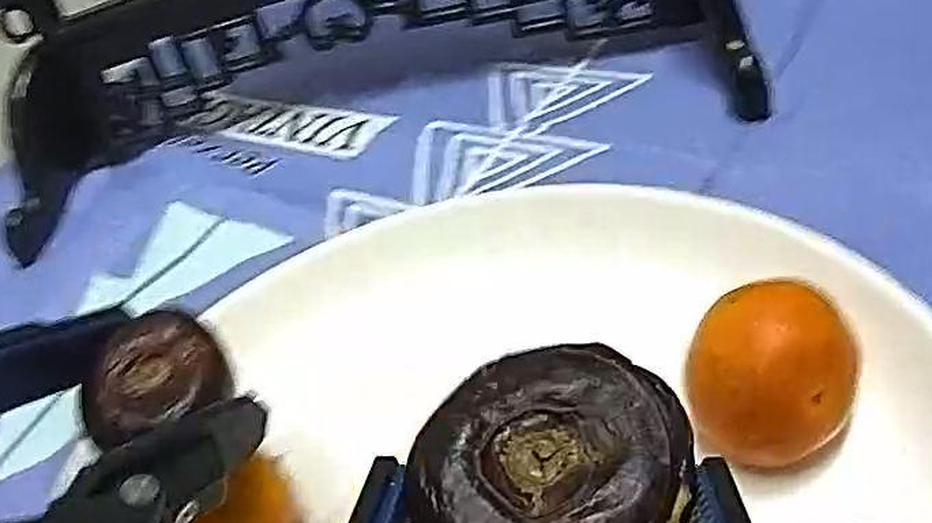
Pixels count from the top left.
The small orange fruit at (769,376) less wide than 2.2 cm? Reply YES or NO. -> NO
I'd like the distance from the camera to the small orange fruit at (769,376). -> approx. 187 mm
